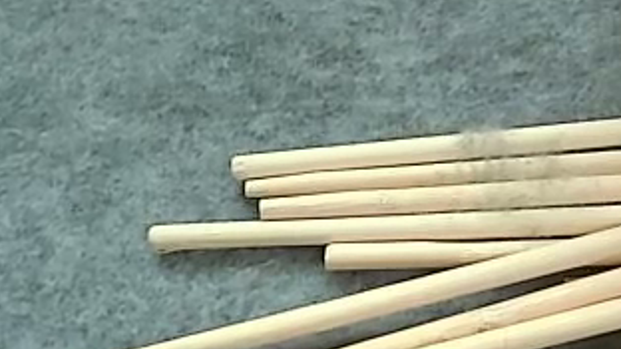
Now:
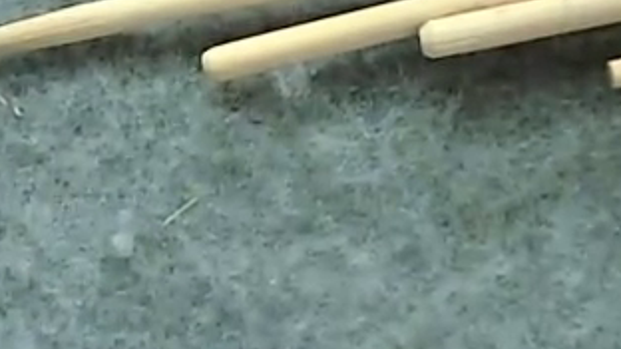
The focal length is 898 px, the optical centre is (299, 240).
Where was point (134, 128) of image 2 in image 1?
out of view
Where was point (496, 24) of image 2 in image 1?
out of view
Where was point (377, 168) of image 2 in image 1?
out of view
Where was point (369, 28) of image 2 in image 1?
out of view
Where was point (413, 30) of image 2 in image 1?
out of view
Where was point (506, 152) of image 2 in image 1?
out of view
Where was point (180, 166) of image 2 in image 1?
out of view
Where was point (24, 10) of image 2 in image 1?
out of view
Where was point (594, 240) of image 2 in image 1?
out of view
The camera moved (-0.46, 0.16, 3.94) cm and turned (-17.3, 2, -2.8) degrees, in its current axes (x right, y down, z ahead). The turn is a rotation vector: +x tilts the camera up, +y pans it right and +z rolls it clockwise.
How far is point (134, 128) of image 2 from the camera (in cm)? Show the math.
Match in image 1: out of view, so can't triangulate
Depth by eye ≈ 14.6 cm
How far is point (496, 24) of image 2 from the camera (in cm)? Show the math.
Match in image 1: out of view, so can't triangulate
Depth by eye ≈ 12.8 cm
